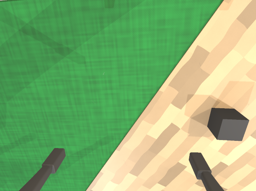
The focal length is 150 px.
In this picture, how far from the camera is the surface at (x=60, y=179) in mm?
Answer: 285
Find the depth of the cube located at (x=227, y=124). (in mm)
Answer: 184
Distance of the surface at (x=168, y=12) from camera < 240 mm? Answer yes or no.
Answer: Yes.
Calculate the distance from the surface at (x=60, y=179) to the cube located at (x=227, y=124). (in mm)
Answer: 292
What distance separates the surface at (x=168, y=12) from the surface at (x=149, y=78) in mm?
Answer: 80
Would you say the surface at (x=66, y=51) sits under 120 mm away from the camera? Answer yes or no.
Answer: No.
what's the real distance the surface at (x=205, y=52) to the surface at (x=66, y=51)
(in mm)
Answer: 171
